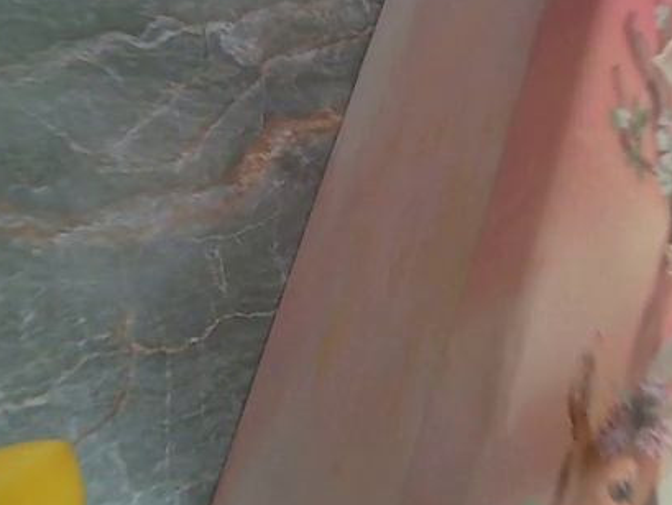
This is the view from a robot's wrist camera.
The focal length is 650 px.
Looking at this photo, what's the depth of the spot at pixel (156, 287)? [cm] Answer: 15.0 centimeters
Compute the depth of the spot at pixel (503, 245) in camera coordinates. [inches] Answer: 3.7 inches
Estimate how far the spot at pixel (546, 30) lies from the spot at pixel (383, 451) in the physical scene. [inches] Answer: 2.8 inches
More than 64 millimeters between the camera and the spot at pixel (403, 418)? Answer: yes
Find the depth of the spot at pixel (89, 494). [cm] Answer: 14.7 centimeters
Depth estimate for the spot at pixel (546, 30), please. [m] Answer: 0.100 meters
